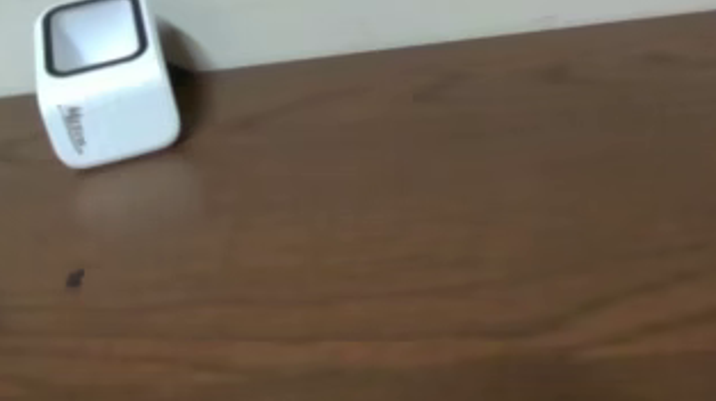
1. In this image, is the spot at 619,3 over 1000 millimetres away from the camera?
no
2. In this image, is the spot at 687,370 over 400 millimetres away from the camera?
no
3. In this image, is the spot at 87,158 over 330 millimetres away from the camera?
yes
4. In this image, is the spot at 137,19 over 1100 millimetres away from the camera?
no
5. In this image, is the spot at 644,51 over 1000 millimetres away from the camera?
no
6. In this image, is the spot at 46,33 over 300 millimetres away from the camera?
yes
